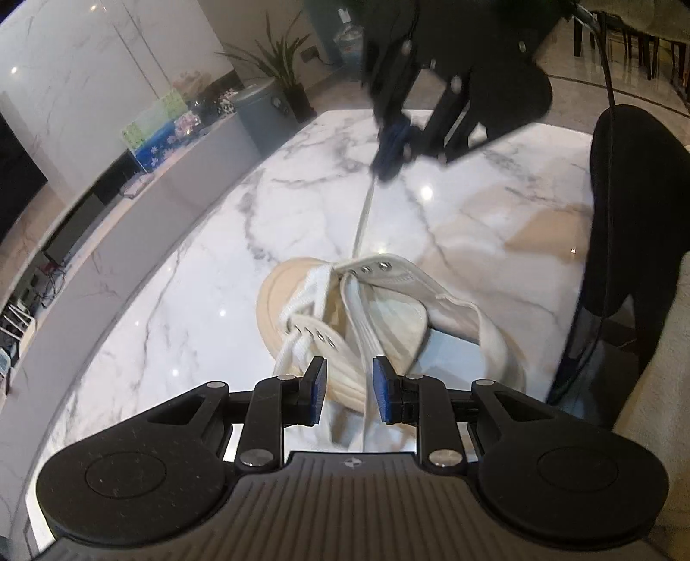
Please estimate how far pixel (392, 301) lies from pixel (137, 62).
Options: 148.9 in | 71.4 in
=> 71.4 in
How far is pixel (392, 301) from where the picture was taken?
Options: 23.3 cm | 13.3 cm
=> 23.3 cm
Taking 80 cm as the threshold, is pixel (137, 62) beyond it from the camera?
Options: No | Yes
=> Yes
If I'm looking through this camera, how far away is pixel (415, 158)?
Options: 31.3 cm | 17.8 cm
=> 17.8 cm
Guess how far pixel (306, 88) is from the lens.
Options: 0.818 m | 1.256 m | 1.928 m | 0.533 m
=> 1.928 m
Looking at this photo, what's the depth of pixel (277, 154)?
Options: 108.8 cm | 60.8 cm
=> 60.8 cm
